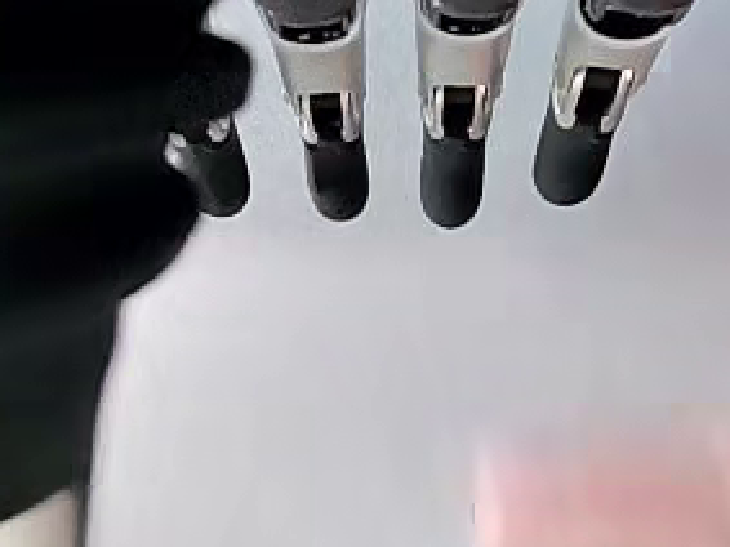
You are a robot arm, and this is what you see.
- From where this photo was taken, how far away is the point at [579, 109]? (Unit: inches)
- 6.5 in from the camera.
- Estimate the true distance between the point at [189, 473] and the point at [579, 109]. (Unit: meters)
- About 0.909 m apart.
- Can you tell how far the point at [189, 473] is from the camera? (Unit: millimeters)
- I'd estimate 990 mm.
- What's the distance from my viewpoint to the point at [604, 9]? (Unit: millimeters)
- Estimated at 141 mm.
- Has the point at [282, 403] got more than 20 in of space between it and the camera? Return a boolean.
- True
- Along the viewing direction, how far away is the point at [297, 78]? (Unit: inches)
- Around 6.3 in.
